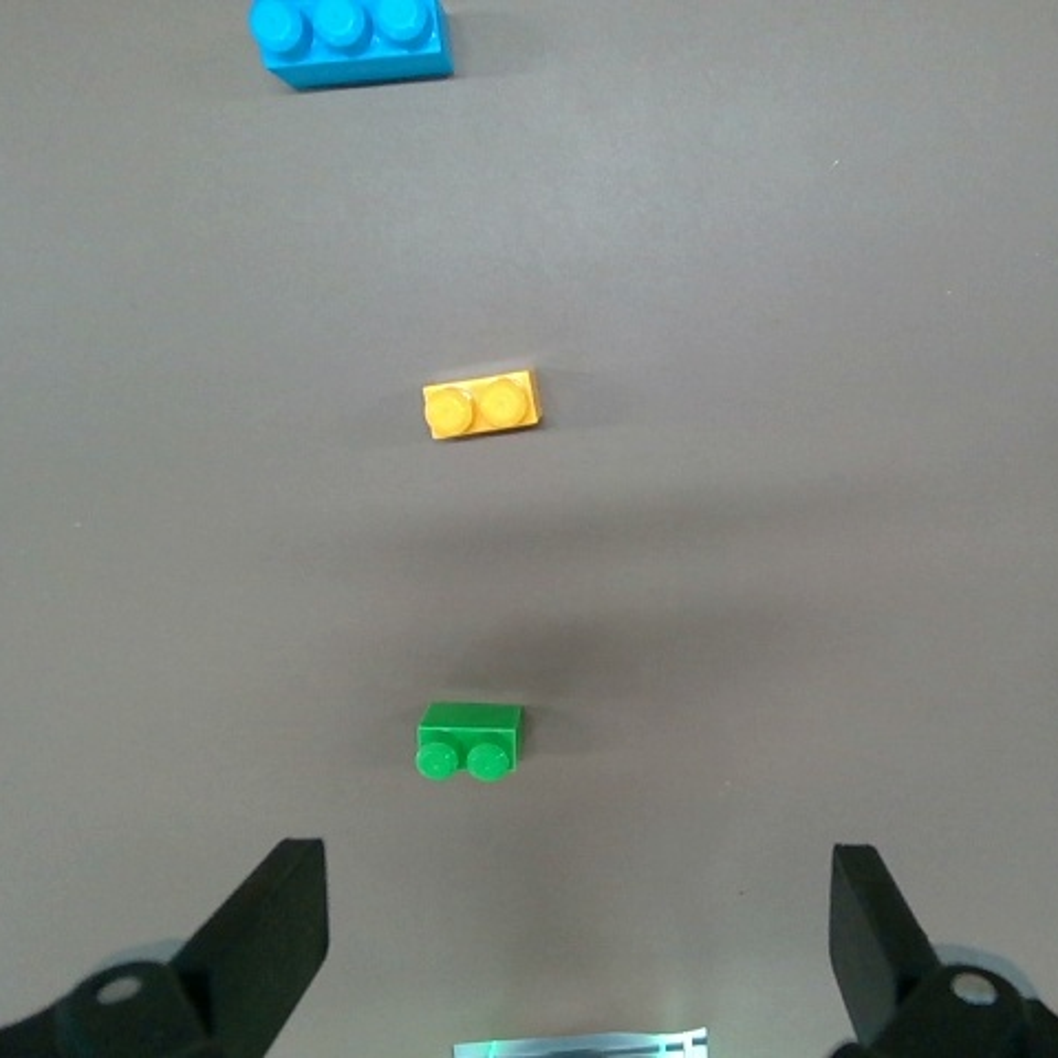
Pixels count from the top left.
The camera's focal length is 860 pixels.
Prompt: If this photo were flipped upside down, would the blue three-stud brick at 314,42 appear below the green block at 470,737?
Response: yes

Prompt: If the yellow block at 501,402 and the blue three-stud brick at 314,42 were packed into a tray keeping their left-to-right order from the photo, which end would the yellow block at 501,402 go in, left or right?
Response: right

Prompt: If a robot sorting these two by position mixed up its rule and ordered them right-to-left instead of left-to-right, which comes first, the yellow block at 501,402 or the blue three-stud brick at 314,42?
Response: the yellow block

